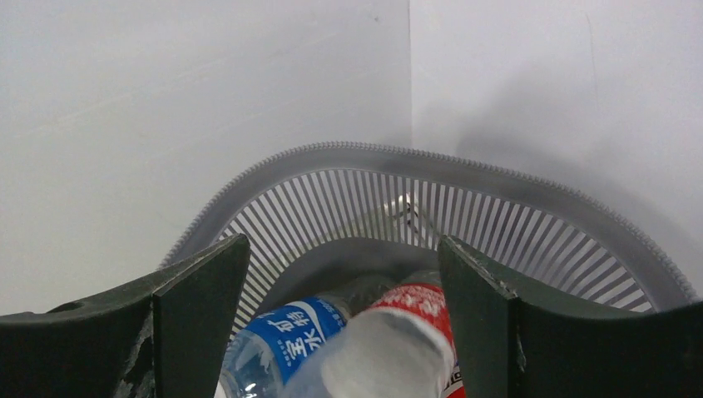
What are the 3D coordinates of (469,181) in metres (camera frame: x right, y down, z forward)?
(0.071, -0.011, 0.216)

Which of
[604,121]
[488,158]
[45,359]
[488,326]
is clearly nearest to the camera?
[45,359]

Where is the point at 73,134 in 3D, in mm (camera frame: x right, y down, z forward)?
(-225, -52, 292)

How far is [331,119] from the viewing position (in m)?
0.39

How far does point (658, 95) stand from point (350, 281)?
0.22 metres

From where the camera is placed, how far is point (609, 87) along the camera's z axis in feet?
0.60

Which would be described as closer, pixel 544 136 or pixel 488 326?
pixel 488 326

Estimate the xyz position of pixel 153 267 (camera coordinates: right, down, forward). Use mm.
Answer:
(-239, 83, 438)

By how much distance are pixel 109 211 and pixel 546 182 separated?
38.2 cm

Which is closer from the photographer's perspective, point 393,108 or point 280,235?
point 280,235

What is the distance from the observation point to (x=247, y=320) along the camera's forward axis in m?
0.25

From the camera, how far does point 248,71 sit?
317mm

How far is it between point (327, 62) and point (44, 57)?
213 mm

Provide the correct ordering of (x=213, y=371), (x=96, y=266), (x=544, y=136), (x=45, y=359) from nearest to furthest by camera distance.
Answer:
1. (x=45, y=359)
2. (x=213, y=371)
3. (x=544, y=136)
4. (x=96, y=266)

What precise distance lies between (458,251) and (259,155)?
12.03 inches

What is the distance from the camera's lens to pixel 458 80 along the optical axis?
1.012ft

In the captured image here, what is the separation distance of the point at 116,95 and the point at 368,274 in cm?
24.5

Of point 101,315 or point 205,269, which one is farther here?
point 205,269

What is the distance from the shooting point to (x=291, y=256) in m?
0.26

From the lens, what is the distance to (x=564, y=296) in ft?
0.27

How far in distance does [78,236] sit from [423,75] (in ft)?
1.25

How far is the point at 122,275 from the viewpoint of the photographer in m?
0.42

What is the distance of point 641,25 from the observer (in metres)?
0.16
